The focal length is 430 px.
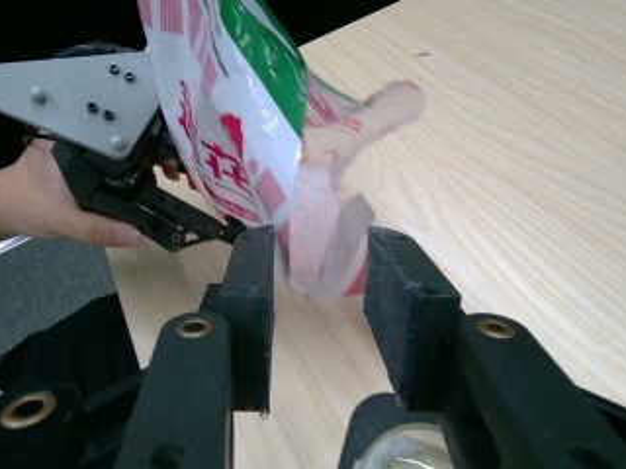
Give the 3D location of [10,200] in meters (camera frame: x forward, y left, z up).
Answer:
(0.245, 0.184, 0.021)

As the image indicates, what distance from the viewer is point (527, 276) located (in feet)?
0.995

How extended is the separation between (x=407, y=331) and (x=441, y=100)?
38.4 centimetres

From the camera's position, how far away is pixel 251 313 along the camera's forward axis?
0.074 metres

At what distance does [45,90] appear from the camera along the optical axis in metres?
0.163

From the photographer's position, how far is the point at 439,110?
40.9 centimetres

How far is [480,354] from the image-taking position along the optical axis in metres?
0.066

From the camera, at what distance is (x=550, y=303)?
290mm

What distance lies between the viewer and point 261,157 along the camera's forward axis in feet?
0.416

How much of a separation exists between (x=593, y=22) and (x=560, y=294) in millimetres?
328

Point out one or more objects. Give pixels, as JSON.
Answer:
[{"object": "bag", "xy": [233, 108]}]

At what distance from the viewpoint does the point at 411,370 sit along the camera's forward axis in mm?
79

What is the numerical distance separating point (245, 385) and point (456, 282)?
25.6 cm

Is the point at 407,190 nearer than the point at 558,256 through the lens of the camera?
No

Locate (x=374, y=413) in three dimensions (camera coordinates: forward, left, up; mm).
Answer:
(186, -26, -78)

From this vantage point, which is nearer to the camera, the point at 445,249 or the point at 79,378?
the point at 445,249

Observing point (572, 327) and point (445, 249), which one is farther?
point (445, 249)

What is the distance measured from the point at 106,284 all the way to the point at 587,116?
1.038 metres
